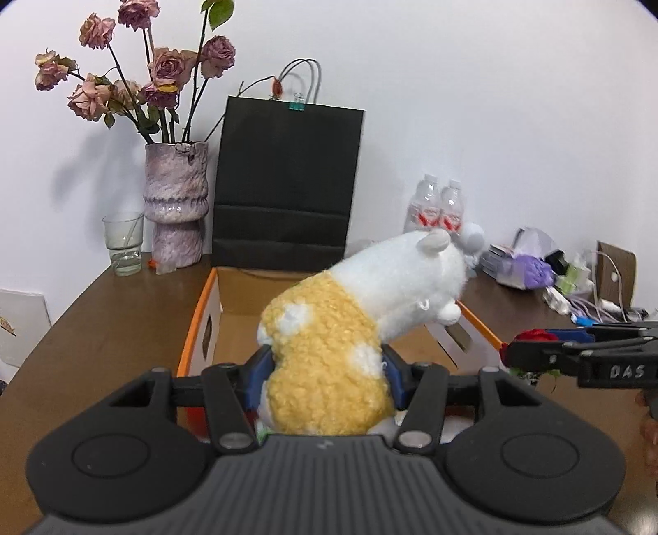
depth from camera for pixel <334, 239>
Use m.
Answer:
Depth: 0.591m.
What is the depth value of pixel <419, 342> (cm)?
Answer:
43.4cm.
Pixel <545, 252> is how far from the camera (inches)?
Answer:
It's 27.1in away.
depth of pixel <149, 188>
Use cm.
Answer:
The depth is 48.4cm.
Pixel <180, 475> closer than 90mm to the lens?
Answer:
yes
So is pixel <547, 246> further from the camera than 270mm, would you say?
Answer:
yes
